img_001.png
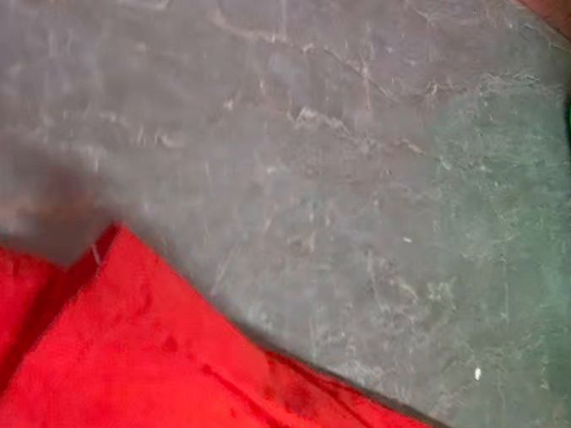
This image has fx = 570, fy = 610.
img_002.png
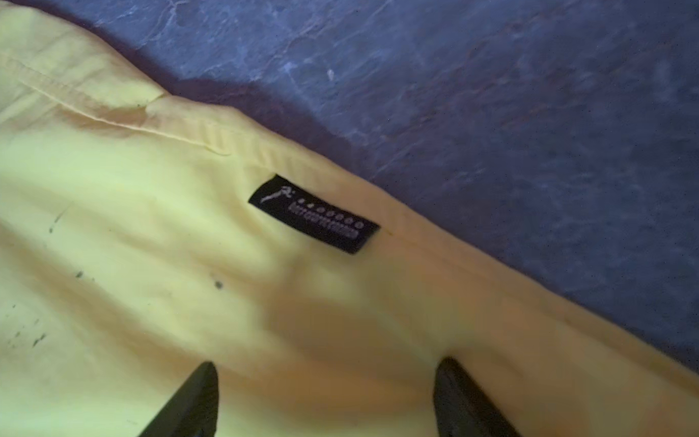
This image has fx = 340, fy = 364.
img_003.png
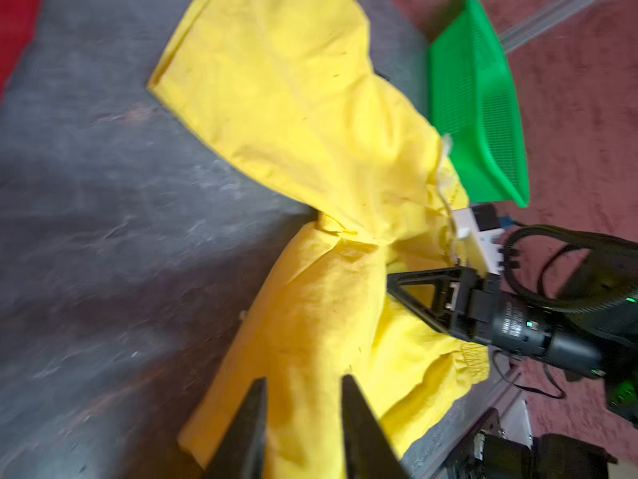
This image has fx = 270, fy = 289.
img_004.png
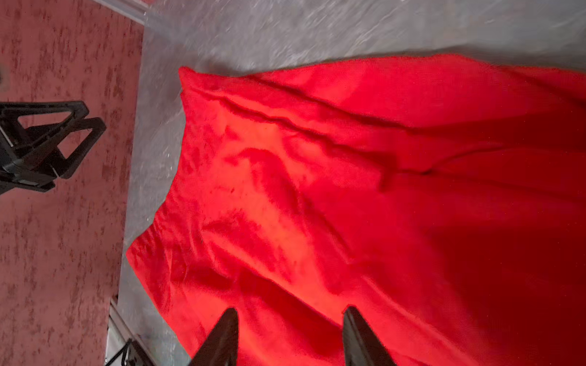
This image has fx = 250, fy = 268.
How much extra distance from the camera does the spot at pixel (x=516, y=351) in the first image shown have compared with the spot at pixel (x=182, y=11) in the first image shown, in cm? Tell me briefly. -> Depth difference is 14.8 cm.
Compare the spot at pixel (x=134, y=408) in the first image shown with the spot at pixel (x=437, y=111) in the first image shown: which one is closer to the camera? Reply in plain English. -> Closer: the spot at pixel (x=134, y=408) in the first image shown
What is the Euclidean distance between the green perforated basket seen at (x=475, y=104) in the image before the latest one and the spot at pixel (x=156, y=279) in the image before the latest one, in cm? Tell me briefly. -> ~50.6 cm
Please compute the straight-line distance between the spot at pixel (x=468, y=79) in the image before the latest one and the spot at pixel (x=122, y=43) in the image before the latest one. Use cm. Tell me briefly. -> They're about 51.8 cm apart.
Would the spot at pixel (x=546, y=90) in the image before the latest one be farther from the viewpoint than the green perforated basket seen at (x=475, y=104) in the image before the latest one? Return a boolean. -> True
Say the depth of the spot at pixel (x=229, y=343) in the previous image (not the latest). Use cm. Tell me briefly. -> Close to 20.7 cm.
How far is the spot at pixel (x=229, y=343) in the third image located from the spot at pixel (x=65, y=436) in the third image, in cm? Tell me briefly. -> 9.9 cm or so.
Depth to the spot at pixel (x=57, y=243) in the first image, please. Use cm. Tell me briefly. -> Around 22.0 cm.
